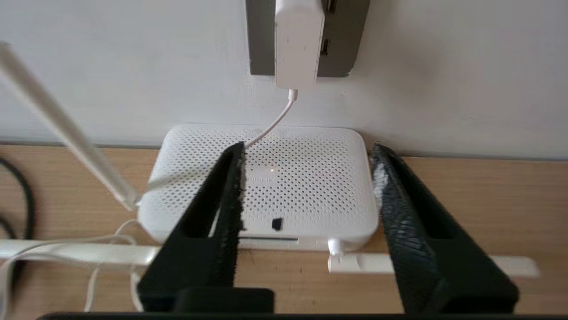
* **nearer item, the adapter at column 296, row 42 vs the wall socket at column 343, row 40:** the adapter
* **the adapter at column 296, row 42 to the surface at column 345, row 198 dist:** 14.6cm
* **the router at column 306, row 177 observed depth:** 28.1cm
